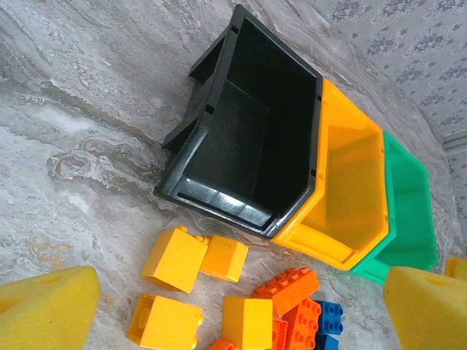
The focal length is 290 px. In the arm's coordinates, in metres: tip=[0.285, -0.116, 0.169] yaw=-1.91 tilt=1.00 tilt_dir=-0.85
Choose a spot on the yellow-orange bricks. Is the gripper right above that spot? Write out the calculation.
Yellow-orange bricks: at (175, 259)
Going straight down, the gripper lands at: (113, 285)
Error right in the image: about 0.033 m
Error up in the image: about 0.018 m
Image right, in the arm's axes = (cos(yaw), sin(yaw)) = (cos(-1.91), sin(-1.91)) = (-0.333, -0.943)
Image up, in the arm's axes = (-sin(yaw), cos(yaw)) = (0.943, -0.333)
Move = error right * image right + error up * image up = 0.033 * (-0.333, -0.943) + 0.018 * (0.943, -0.333) = (0.006, -0.037) m
New position = tip + move = (0.285, -0.116) + (0.006, -0.037) = (0.291, -0.153) m
Distance to move = sqrt(0.006^2 + (-0.037)^2) = 0.037 m
Lined up (within 0.02 m)? 0.037 >= 0.02, so no
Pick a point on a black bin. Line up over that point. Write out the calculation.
Black bin: at (248, 131)
Going straight down, the gripper lands at: (113, 285)
Error right in the image: about 0.123 m
Error up in the image: about 0.168 m
Image right, in the arm's axes = (cos(yaw), sin(yaw)) = (cos(-1.91), sin(-1.91)) = (-0.333, -0.943)
Image up, in the arm's axes = (-sin(yaw), cos(yaw)) = (0.943, -0.333)
Move = error right * image right + error up * image up = 0.123 * (-0.333, -0.943) + 0.168 * (0.943, -0.333) = (0.117, -0.172) m
New position = tip + move = (0.285, -0.116) + (0.117, -0.172) = (0.402, -0.288) m
Distance to move = sqrt(0.117^2 + (-0.172)^2) = 0.208 m
Lined up before the move (within 0.02 m)? 0.208 >= 0.02, so no
